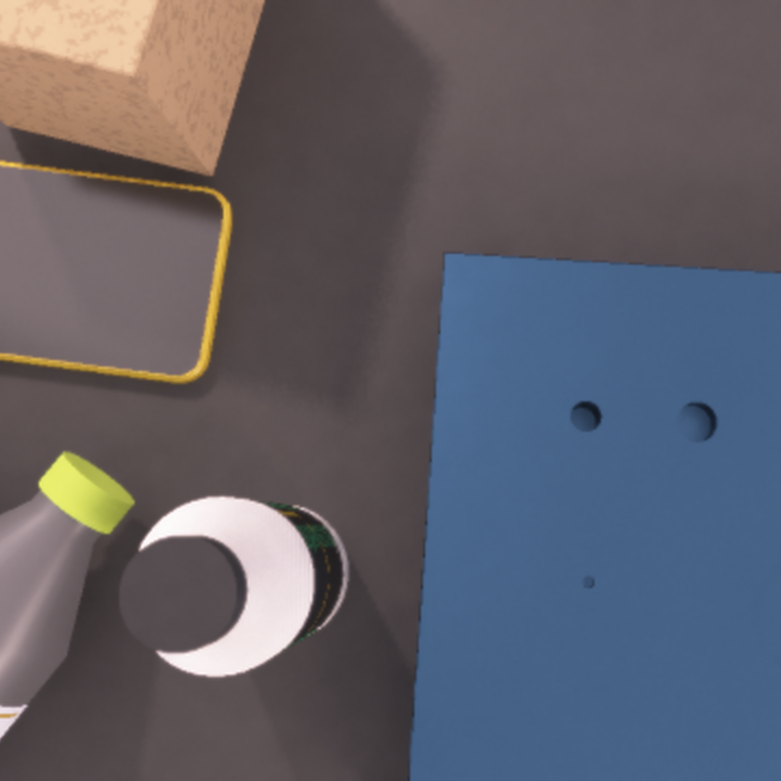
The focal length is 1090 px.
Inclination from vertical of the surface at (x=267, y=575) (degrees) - 25 deg
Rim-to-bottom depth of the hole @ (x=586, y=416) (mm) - 22 millimeters
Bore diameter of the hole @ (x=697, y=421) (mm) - 15 millimeters
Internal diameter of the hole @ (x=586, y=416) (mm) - 11 millimeters
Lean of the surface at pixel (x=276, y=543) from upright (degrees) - 25 deg
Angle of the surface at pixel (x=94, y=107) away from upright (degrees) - 0 deg
